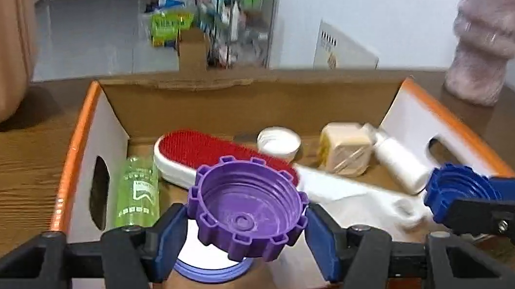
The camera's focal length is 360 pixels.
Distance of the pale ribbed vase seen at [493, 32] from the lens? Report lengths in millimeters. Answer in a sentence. Measured from the camera, the pale ribbed vase seen at [493, 32] is 457 millimeters away.
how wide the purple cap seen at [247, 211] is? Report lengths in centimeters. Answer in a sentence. The estimated width of the purple cap seen at [247, 211] is 4.9 centimeters.
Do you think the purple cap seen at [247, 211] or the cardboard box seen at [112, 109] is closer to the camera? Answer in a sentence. The purple cap seen at [247, 211] and the cardboard box seen at [112, 109] differ in depth, and the closer of them is the purple cap.
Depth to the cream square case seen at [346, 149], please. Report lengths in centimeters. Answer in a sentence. From the viewpoint of this photo, the cream square case seen at [346, 149] is 31.7 centimeters away.
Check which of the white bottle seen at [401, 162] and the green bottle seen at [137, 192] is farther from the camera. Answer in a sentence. Of the white bottle seen at [401, 162] and the green bottle seen at [137, 192], the one farther from the camera is the white bottle.
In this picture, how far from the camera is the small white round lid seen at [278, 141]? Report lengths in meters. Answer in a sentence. Looking through the camera, the small white round lid seen at [278, 141] is about 0.346 meters away.
